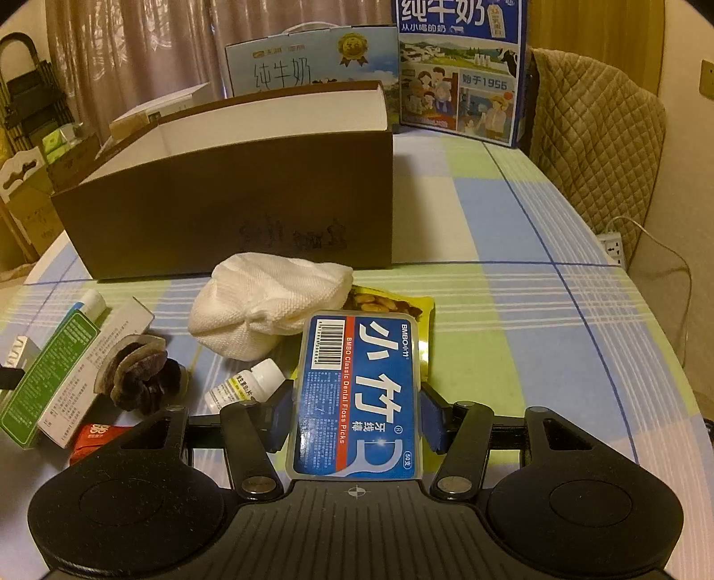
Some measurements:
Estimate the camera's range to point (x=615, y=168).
around 54.7 cm
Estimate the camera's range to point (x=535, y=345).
around 21.5 cm
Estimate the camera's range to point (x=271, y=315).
around 17.6 cm
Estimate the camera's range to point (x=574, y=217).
around 33.0 cm
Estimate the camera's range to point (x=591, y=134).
around 50.0 cm
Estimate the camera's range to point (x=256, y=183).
around 22.3 cm
